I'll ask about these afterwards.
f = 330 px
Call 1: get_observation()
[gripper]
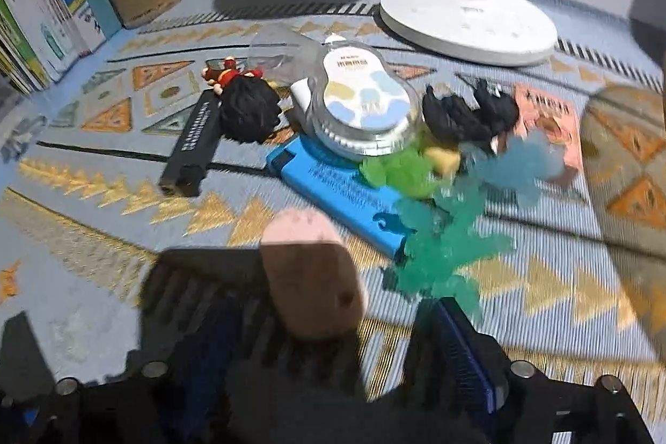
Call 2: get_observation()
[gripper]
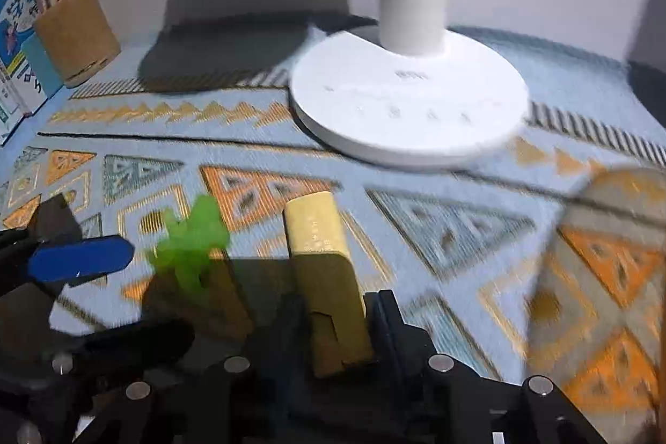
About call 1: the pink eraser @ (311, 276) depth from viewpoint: 12.4 centimetres
